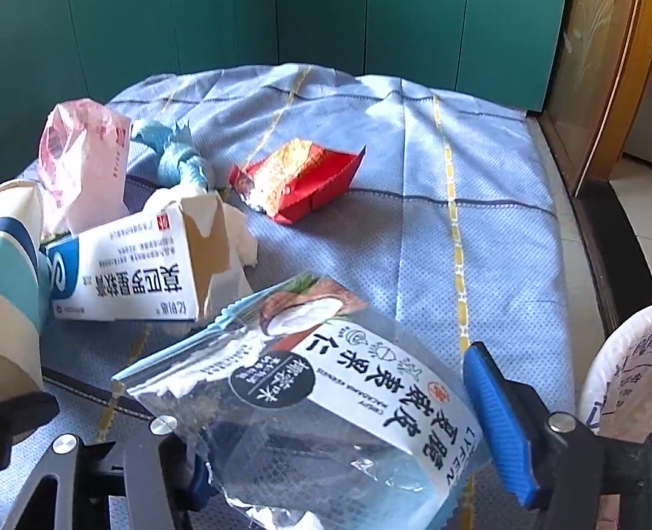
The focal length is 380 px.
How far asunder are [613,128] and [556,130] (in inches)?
13.00

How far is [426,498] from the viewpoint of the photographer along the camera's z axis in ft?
0.220

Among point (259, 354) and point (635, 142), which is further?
point (635, 142)

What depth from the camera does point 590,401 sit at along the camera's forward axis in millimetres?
144

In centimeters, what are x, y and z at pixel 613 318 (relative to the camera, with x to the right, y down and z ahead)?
(68.7, 13.6, 70.6)

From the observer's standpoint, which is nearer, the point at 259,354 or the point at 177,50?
the point at 259,354

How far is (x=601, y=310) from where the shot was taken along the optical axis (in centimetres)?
74.0

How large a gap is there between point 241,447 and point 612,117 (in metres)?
1.399

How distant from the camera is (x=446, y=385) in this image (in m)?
0.090

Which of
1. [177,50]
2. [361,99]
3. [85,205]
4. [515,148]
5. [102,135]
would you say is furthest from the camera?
[177,50]

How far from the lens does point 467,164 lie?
0.873ft

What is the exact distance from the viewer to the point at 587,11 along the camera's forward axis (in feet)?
2.859

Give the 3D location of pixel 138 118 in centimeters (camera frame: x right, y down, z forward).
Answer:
(-22.2, -16.6, 37.2)

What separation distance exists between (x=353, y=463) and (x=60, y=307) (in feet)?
0.586

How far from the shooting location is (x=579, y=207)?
99.3 centimetres

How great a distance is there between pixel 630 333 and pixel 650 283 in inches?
36.84

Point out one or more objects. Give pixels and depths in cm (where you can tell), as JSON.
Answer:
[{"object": "white ointment box", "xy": [126, 274], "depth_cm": 13.1}, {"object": "clear snack bag", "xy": [334, 396]}, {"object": "blue twisted wad", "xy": [169, 151], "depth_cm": 24.4}, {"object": "red snack packet", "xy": [297, 176], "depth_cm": 21.1}, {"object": "pink wrapper", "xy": [85, 163], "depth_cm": 20.4}, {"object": "bench", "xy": [492, 249], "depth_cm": 20.9}]

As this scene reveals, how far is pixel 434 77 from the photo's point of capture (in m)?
1.480
